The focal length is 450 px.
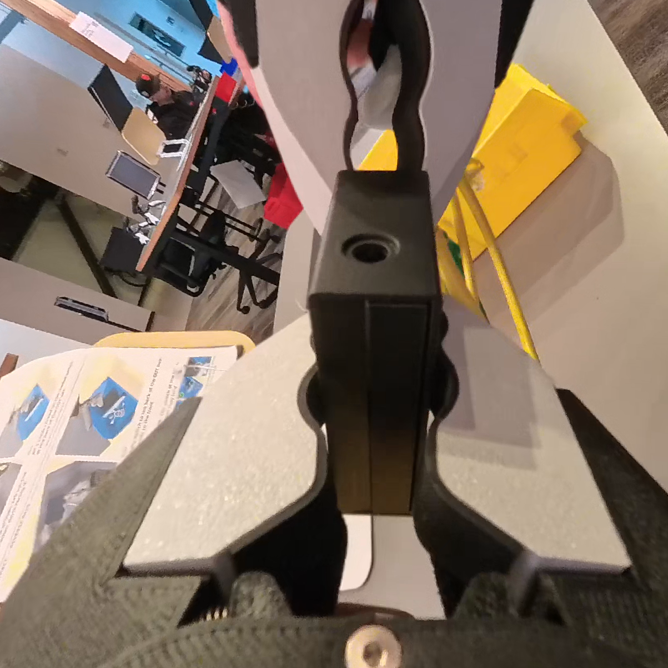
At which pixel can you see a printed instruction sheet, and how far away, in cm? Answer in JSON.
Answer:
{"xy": [57, 458], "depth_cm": 53.5}

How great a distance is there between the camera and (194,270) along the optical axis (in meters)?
3.219

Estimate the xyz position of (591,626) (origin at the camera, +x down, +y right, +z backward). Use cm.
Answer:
(3.6, 3.2, -5.1)

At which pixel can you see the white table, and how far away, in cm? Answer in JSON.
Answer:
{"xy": [652, 331], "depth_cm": 31.4}

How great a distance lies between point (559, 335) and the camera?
14.96 inches

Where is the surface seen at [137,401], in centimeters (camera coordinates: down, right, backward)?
(8.0, -22.8, -55.4)

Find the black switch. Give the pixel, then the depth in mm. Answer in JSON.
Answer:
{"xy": [372, 314], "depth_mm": 81}

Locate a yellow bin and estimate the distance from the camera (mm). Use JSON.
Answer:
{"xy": [525, 158], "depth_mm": 420}

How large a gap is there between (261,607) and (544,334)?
39.8 cm

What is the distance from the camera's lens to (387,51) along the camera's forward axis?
0.478ft

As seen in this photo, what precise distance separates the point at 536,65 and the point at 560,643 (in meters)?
0.657

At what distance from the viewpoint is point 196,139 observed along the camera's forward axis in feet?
8.837

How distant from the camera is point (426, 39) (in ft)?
0.397

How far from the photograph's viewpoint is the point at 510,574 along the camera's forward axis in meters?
0.060

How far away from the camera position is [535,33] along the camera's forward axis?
1.851 ft

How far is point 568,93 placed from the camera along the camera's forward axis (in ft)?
1.561
